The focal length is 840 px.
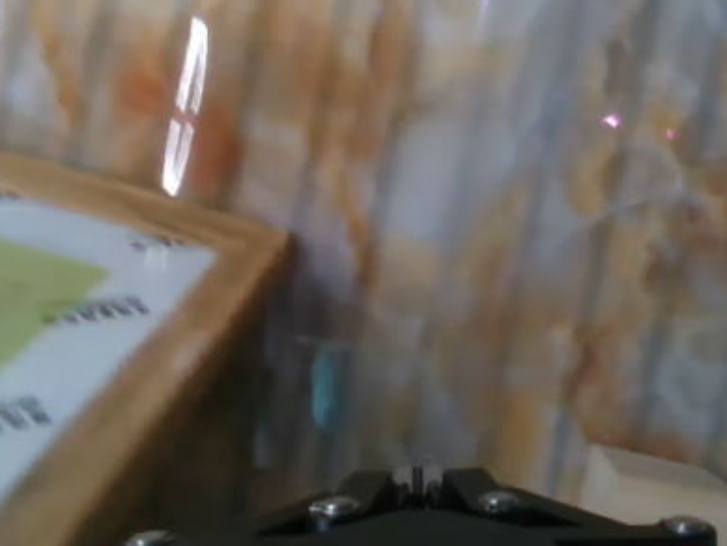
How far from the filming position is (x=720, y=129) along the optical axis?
427mm

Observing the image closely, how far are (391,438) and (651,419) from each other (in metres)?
0.135

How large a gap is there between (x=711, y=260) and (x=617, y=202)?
5.8 cm

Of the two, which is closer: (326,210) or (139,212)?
(139,212)

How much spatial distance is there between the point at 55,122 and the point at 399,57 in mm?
176

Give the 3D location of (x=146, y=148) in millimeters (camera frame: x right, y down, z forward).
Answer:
(-109, -63, 438)

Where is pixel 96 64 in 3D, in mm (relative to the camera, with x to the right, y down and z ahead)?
(-134, -106, 438)

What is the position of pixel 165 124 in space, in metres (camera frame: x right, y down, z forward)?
(-0.100, -0.076, 0.438)

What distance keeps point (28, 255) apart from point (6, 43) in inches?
6.45

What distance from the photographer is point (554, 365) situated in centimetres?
43.3

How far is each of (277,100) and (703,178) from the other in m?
0.225

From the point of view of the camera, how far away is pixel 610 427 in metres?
0.432

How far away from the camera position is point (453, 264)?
0.433m

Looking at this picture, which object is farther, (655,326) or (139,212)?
(655,326)

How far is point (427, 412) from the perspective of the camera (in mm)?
436

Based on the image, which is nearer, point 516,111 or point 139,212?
point 139,212

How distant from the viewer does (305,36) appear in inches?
17.09

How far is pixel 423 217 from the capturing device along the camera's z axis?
433 mm

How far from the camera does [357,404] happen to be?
0.437 m

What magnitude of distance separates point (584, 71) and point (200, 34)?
19.8 cm

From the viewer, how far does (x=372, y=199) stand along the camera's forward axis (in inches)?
17.10
